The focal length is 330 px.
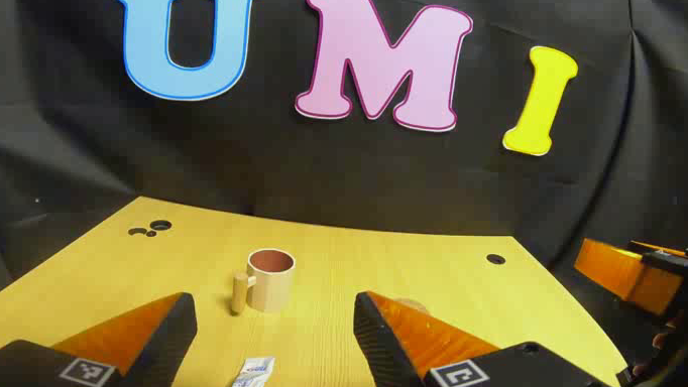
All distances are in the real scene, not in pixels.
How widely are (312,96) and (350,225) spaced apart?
370 millimetres

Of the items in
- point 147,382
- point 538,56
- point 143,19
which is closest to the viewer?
point 147,382

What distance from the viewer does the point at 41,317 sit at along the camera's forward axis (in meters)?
0.294

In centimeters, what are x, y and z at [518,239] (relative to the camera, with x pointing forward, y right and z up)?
(87.9, 53.6, -17.0)

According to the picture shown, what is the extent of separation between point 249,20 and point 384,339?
64.9 centimetres

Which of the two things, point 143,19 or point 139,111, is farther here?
point 139,111

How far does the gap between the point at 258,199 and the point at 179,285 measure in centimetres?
32.2

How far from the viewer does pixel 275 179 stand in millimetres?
728

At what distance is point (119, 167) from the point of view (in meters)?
0.680

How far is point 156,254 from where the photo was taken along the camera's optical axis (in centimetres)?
55.8

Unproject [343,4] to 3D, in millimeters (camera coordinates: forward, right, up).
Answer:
(531, 17, 413)

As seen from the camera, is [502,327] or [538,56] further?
[538,56]

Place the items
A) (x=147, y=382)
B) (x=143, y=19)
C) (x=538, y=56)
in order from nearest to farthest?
(x=147, y=382)
(x=143, y=19)
(x=538, y=56)

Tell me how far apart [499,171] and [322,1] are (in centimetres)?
60.7

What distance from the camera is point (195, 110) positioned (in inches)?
24.54

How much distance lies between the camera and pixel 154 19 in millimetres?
500

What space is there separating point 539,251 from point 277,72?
965 millimetres

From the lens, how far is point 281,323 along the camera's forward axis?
1.570 feet

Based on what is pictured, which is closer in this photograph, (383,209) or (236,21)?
(236,21)

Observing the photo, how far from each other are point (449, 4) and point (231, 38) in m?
0.465

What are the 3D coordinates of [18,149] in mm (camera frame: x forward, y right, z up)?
(484, -789, 94)

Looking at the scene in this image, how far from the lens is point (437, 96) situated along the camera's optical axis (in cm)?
64.0

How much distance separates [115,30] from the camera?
19.51 inches
